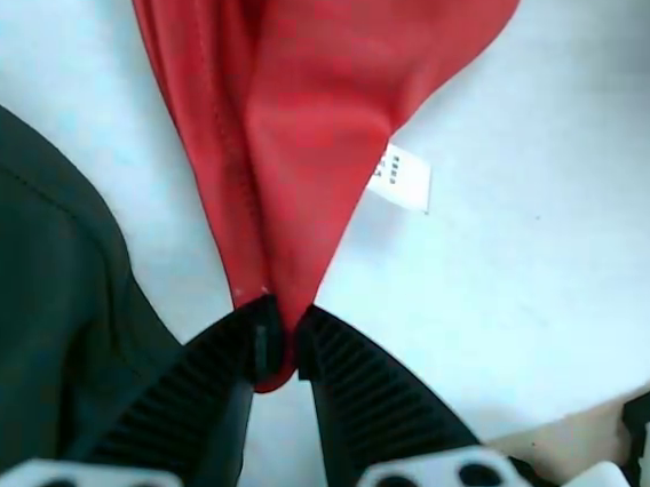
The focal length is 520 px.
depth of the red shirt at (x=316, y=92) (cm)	12.3
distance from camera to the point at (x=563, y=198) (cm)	14.3
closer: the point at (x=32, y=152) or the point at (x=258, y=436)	point at (x=32, y=152)
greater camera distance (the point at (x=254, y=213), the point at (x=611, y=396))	point at (x=611, y=396)
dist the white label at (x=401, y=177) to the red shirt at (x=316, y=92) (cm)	3.4
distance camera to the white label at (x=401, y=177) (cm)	14.1
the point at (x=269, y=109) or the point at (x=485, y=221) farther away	point at (x=485, y=221)
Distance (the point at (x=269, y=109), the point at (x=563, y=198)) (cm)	8.2
